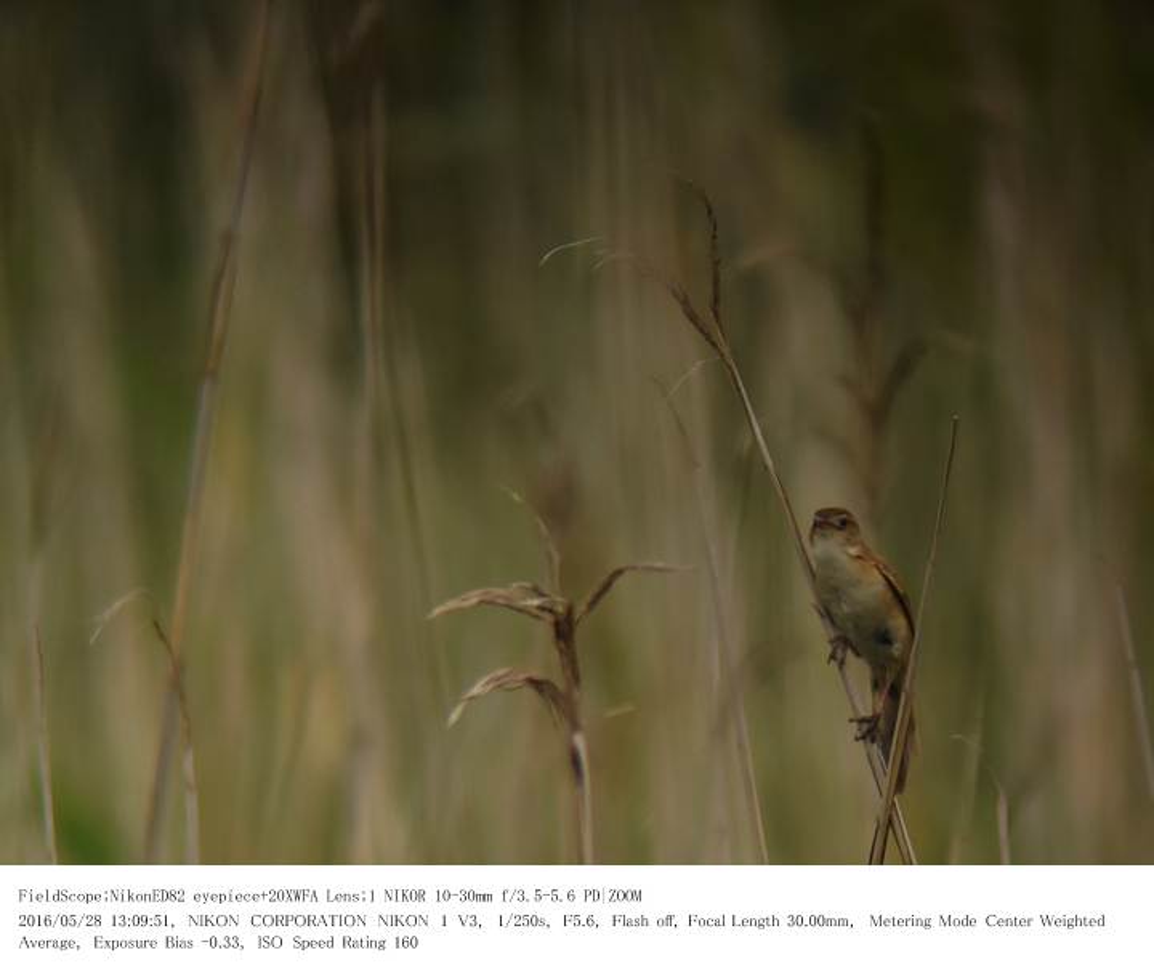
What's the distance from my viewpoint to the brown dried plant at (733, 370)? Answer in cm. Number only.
79.4
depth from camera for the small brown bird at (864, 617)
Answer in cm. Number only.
90.3
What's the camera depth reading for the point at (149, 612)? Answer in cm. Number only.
111.3
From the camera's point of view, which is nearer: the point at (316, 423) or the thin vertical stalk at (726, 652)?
thin vertical stalk at (726, 652)
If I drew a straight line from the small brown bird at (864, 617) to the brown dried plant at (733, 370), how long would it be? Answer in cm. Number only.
17.2
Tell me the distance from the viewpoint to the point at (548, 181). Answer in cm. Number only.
115.0
